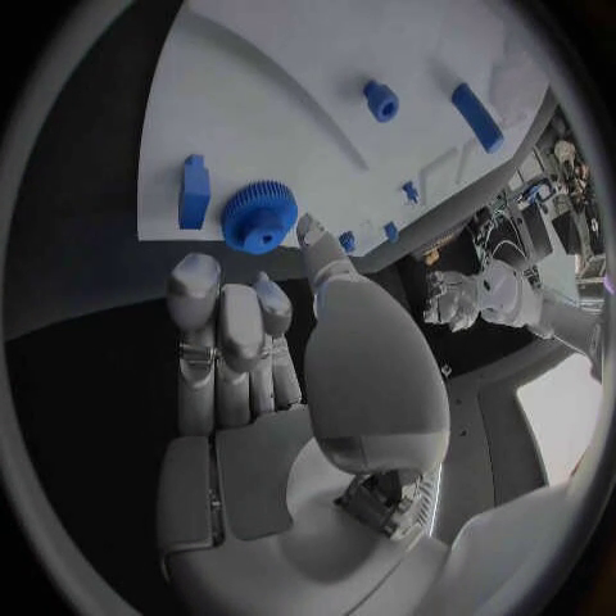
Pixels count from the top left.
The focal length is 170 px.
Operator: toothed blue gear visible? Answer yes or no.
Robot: yes
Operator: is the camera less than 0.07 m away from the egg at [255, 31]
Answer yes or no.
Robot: not in view
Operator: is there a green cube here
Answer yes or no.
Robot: no
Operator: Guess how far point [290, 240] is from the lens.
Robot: roughly 0.189 m
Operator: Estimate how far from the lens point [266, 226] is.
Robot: roughly 0.111 m
